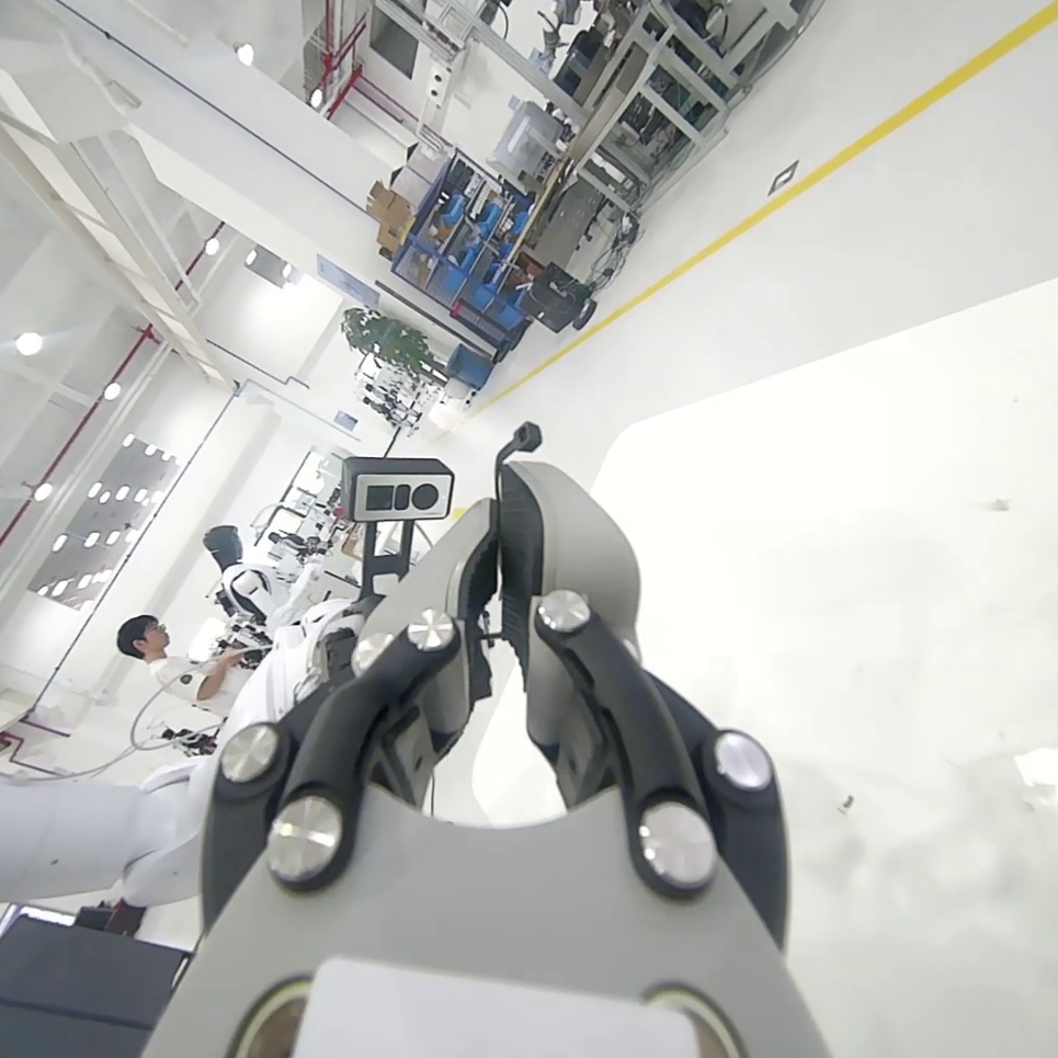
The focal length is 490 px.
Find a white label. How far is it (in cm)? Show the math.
Position in the image: (388, 1036)
Edges: (299, 1034), (693, 1034)
Size in pixels = 693 - 299 = 394 px
Physical size ≈ 3.5 cm
Depth = focal length · physical size / size in pixels = 490 · 3.5 / 394 = 4.4 cm
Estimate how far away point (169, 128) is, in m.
3.948
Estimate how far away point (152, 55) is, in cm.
388.4
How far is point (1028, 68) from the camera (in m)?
1.284
